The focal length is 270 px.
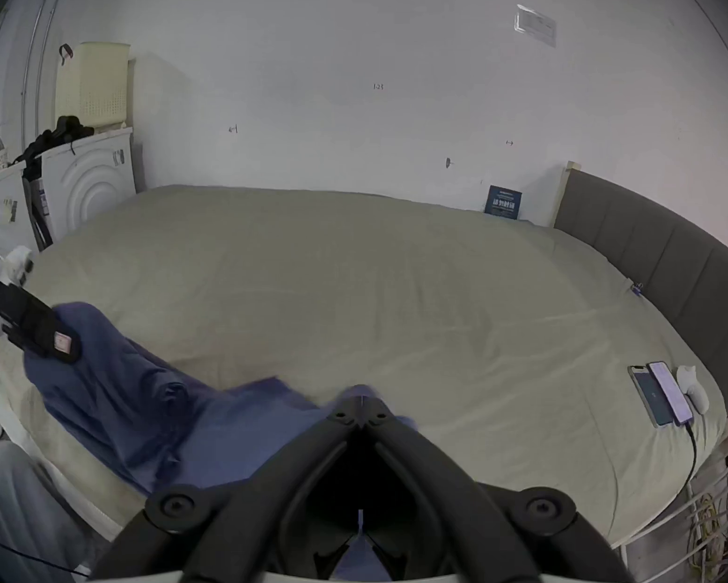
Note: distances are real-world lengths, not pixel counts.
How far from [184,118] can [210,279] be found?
44.16 inches

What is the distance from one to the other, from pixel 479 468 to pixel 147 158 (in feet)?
5.823

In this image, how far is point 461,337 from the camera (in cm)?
38.1

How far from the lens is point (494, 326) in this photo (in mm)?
408

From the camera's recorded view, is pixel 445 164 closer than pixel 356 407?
No

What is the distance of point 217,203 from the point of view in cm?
80.6

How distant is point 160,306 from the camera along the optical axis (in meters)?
0.354

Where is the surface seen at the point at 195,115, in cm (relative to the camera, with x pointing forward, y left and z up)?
(91.2, 80.3, 82.8)

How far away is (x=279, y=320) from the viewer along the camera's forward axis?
0.371m

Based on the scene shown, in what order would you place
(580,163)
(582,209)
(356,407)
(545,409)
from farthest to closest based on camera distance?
(580,163)
(582,209)
(545,409)
(356,407)

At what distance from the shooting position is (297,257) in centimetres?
52.7

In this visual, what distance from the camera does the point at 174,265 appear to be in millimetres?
451

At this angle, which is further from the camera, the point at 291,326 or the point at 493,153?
the point at 493,153

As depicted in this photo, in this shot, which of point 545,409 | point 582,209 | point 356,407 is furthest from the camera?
point 582,209

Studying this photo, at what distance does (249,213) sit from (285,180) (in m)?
0.436

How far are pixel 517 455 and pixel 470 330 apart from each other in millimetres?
207

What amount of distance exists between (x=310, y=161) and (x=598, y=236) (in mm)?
1208

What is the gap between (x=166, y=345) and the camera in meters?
0.296

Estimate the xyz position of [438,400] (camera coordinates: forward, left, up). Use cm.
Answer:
(29.2, -8.8, -13.0)

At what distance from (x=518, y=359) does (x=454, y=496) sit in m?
0.370

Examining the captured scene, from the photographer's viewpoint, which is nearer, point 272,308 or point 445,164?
point 272,308

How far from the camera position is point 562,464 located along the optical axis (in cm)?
21.1

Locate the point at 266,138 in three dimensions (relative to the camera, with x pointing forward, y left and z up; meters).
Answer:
(0.989, 0.431, 0.666)
